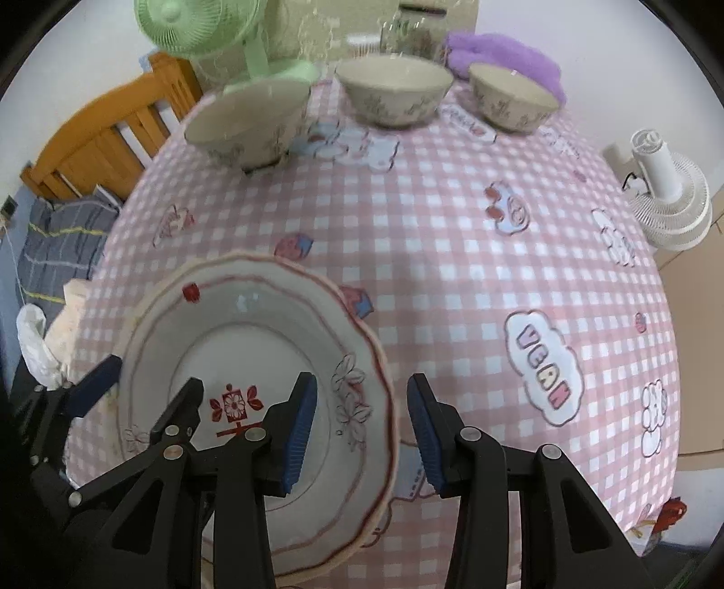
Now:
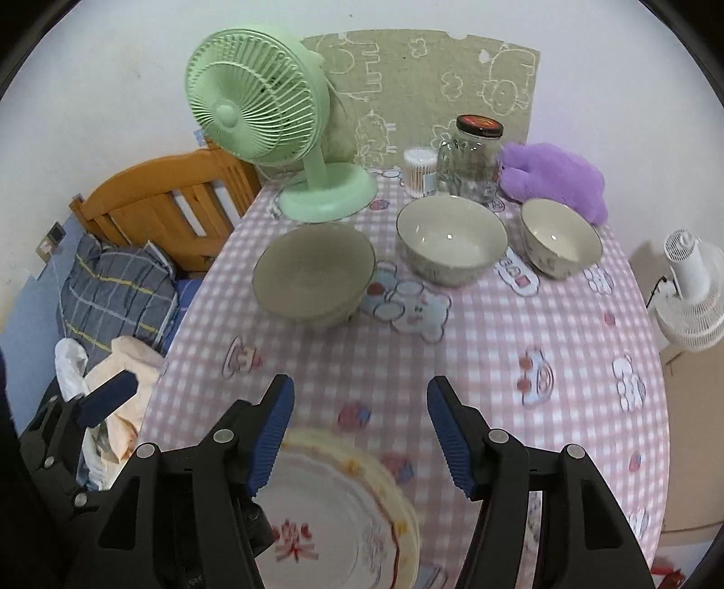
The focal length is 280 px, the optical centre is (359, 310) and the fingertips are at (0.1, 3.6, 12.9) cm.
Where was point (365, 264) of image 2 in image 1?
[299, 93]
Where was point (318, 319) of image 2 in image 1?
[248, 139]
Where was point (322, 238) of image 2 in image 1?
[258, 93]
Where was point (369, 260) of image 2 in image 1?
[304, 92]
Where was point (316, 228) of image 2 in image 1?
[253, 87]
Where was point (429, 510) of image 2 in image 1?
[401, 357]
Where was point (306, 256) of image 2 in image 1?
[241, 111]
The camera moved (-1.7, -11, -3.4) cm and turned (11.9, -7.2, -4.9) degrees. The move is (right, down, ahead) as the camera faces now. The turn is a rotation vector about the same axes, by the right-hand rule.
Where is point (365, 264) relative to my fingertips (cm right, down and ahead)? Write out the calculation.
In image 1: (299, 93)
Lens distortion: too large to triangulate
Estimated depth: about 28.0 cm
Right of the camera = (x - centre x) * depth / focal length = (365 - 359) * 28.0 / 280 = 0.6 cm
Down from the camera = (y - centre y) * depth / focal length = (264 - 310) * 28.0 / 280 = -4.6 cm
Offset = (right, down, depth) - fingertips = (0.6, -4.6, 28.0) - (0.1, 3.6, 12.9) = (0.5, -8.2, 15.1) cm
Between the fingers? no
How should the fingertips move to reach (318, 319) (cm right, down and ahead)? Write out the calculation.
In image 1: (248, 139)
Lens distortion: too large to triangulate
Estimated depth: about 24.7 cm
Right of the camera = (x - centre x) * depth / focal length = (318 - 359) * 24.7 / 280 = -3.6 cm
Down from the camera = (y - centre y) * depth / focal length = (319 - 310) * 24.7 / 280 = 0.8 cm
Offset = (right, down, depth) - fingertips = (-3.6, 0.8, 24.7) - (0.1, 3.6, 12.9) = (-3.7, -2.8, 11.8) cm
Between the fingers? no
